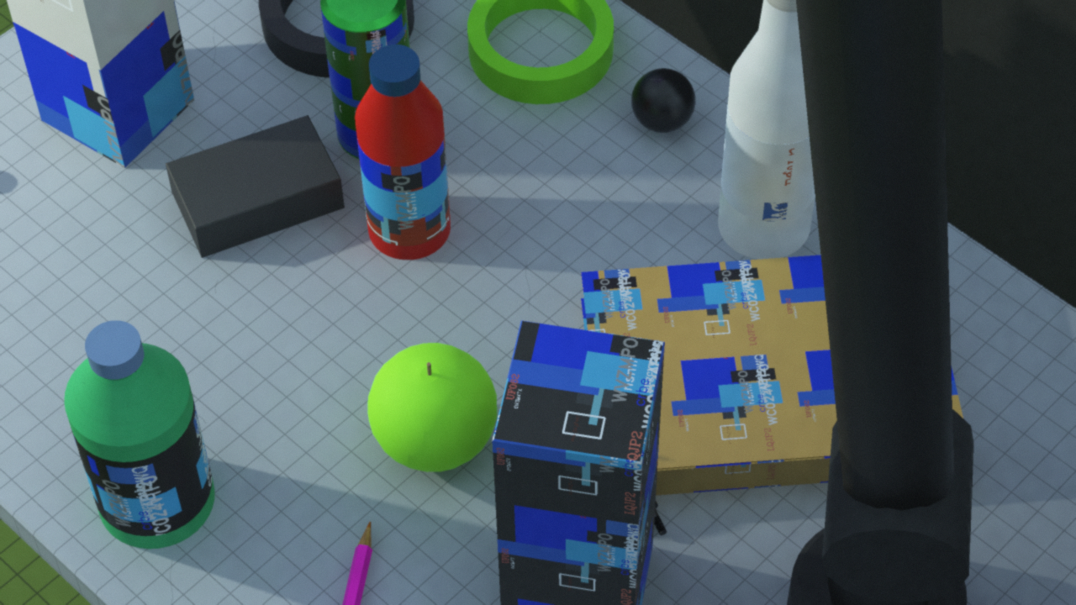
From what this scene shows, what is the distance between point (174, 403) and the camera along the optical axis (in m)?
1.260

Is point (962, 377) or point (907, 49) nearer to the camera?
point (907, 49)

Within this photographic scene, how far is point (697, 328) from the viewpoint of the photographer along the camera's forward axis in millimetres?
1397

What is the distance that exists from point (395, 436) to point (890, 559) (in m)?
0.309

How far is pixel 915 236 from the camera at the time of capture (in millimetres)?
988

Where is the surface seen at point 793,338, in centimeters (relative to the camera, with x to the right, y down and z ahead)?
(15.5, 2.2, 139.2)

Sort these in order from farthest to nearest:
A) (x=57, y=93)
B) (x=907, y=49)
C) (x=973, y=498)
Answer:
1. (x=57, y=93)
2. (x=973, y=498)
3. (x=907, y=49)

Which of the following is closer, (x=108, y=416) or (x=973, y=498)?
(x=108, y=416)

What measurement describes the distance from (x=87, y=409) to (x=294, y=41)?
0.386 m

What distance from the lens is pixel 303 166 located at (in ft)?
4.828

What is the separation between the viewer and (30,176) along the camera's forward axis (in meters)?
1.510

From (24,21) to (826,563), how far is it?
626 millimetres

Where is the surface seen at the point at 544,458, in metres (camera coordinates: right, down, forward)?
(0.003, 0.078, 1.140)

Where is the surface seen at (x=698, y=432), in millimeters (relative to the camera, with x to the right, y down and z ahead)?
(95, 77, 1353)

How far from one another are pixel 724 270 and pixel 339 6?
0.951ft

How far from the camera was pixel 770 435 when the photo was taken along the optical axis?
4.431 ft

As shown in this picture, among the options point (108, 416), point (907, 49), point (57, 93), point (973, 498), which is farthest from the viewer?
point (57, 93)

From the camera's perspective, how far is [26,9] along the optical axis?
4.710ft

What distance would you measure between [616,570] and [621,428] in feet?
0.368

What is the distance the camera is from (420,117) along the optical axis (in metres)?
1.372

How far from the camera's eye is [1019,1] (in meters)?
1.618

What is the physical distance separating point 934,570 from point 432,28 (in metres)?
0.590

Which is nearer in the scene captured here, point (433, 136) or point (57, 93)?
point (433, 136)
